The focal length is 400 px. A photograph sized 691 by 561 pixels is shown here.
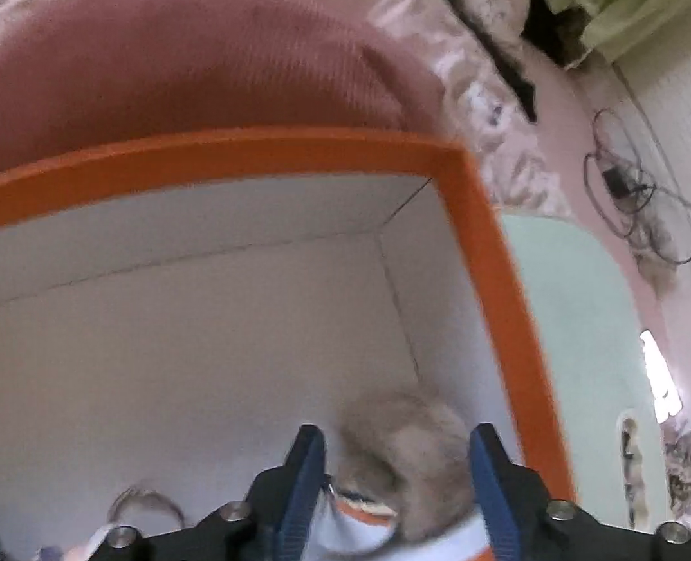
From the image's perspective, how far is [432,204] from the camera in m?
0.130

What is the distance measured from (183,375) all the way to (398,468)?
79mm

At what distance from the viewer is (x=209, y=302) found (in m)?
0.134

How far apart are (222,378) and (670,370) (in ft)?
2.578

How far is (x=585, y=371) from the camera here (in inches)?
7.70

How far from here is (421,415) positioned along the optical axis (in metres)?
0.130

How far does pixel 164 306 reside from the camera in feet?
0.418

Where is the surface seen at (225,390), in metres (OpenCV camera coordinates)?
(-0.041, 0.036, 0.126)

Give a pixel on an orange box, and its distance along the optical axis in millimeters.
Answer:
(482,256), 116 millimeters

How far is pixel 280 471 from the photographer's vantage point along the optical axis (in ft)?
0.293

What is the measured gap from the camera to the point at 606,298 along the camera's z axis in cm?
22.6

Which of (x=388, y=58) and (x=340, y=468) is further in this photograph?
(x=388, y=58)

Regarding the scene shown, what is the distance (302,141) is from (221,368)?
3.09 inches

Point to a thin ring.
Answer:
(147, 500)

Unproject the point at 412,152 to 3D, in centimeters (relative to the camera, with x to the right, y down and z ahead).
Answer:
(1.9, -3.8, 11.3)

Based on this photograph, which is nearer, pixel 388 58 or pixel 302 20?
pixel 302 20

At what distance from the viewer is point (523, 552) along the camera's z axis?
0.189 feet

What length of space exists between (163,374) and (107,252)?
0.044 metres

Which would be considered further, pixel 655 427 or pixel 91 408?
pixel 655 427
